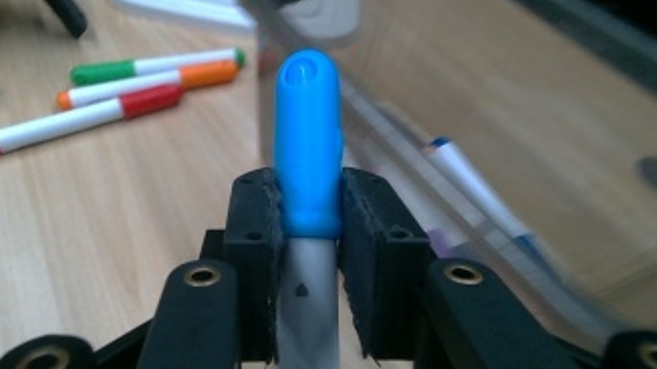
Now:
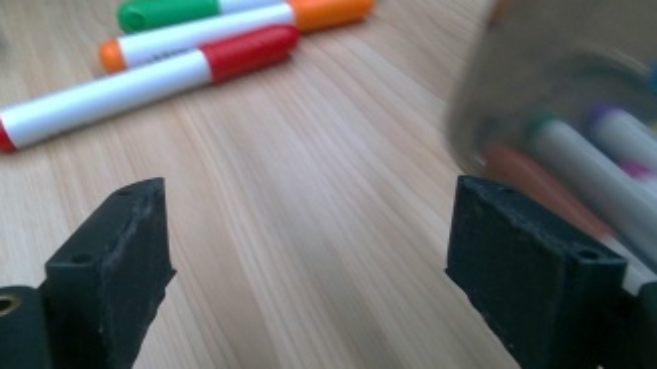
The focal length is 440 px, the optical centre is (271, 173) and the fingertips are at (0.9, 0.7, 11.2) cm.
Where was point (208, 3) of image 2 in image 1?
[127, 69]
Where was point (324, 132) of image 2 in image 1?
[190, 150]
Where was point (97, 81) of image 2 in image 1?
[53, 115]
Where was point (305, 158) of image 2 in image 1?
[175, 164]
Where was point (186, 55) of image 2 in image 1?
[109, 101]
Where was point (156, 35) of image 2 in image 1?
[92, 88]
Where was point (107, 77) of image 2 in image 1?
[60, 113]
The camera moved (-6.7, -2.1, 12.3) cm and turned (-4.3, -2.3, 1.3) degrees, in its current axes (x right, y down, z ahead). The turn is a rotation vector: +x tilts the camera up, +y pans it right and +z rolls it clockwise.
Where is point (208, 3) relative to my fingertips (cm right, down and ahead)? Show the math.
In image 1: (127, 69)
Lens distortion: small
Corrected for the turn = (127, 69) rotated by (4.3, 2.3, -1.3) degrees = (141, 38)
Disparity in x = 141 - 208 = -67 px
Pixels from centre = 141 - 271 = -130 px
Depth = (focal length * move right - pixels from centre * move ahead) / disparity = (440 * (-6.7) - (-130) * 12.3) / (-67) = (-2948 - (-1599)) / (-67) = -1349 / (-67) = 20.1 cm
Right of the camera = (x - centre x) * depth / focal length = (208 - 271) * 20.1 / 440 = -2.9 cm
Down from the camera = (y - centre y) * depth / focal length = (3 - 173) * 20.1 / 440 = -7.8 cm
From the fingertips = (right, down, depth) - fingertips = (-2.9, -7.8, 20.1) - (0.9, 0.7, 11.2) = (-3.8, -8.5, 8.9) cm
Between the fingers? no
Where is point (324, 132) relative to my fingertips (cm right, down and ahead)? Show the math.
In image 1: (190, 150)
Lens distortion: small
Corrected for the turn = (190, 150) rotated by (4.3, 2.3, -1.3) degrees = (207, 119)
Disparity in x = 207 - 324 = -117 px
Pixels from centre = 207 - 271 = -64 px
Depth = (focal length * move right - pixels from centre * move ahead) / disparity = (440 * (-6.7) - (-64) * 12.3) / (-117) = (-2948 - (-787.2)) / (-117) = -2160.8 / (-117) = 18.5 cm
Right of the camera = (x - centre x) * depth / focal length = (324 - 271) * 18.5 / 440 = 2.2 cm
Down from the camera = (y - centre y) * depth / focal length = (132 - 173) * 18.5 / 440 = -1.7 cm
From the fingertips = (right, down, depth) - fingertips = (2.2, -1.7, 18.5) - (0.9, 0.7, 11.2) = (1.3, -2.4, 7.3) cm
Between the fingers? no
